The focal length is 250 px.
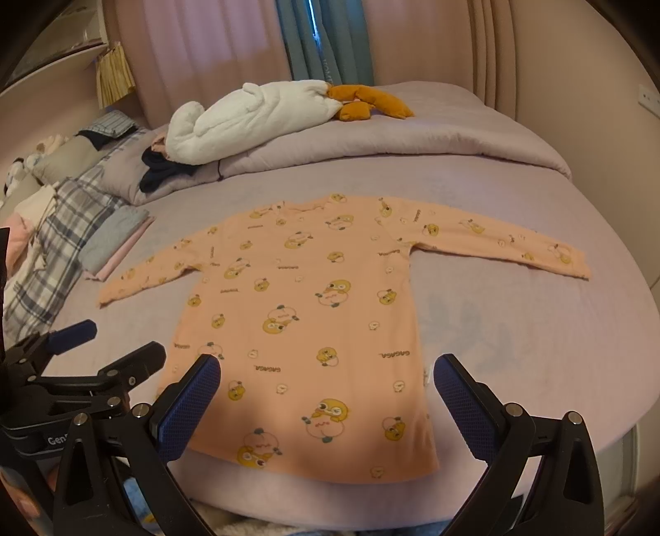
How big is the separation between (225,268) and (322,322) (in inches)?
8.30

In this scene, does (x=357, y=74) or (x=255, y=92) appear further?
(x=357, y=74)

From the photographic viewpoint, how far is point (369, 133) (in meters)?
0.564

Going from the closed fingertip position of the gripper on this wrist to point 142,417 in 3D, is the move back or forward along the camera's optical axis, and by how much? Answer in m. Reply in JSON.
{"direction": "back", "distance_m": 0.069}

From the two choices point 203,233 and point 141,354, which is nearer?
point 141,354

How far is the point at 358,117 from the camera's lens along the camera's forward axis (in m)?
0.666

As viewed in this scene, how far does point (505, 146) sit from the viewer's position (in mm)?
491

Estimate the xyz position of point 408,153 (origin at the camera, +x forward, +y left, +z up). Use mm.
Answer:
(578, -203, 341)

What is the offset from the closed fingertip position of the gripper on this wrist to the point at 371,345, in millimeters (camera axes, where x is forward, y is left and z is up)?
(153, -45, -33)

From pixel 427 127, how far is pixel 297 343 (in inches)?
23.73

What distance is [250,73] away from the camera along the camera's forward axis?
3.147 feet

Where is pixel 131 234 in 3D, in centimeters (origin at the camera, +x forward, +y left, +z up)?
(55.7, 57.0, 14.4)

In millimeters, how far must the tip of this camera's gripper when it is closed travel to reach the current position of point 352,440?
147

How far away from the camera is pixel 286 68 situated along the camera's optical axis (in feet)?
3.104

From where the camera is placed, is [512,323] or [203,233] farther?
[203,233]

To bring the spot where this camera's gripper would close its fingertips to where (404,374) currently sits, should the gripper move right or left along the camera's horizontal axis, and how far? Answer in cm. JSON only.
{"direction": "right", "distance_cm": 7.8}

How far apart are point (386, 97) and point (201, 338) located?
0.833m

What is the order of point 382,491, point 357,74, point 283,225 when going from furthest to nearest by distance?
point 357,74, point 283,225, point 382,491

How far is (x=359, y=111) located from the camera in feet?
2.170

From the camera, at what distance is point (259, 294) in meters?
0.362

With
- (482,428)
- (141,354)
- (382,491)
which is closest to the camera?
(482,428)

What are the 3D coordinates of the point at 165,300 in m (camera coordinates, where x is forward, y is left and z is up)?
(0.395, 0.302, -0.029)

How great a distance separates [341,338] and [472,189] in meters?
0.422

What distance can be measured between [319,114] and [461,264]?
61.7 centimetres

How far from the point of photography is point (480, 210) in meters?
0.406

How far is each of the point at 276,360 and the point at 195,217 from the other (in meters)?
0.482

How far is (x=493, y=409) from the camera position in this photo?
0.213 ft
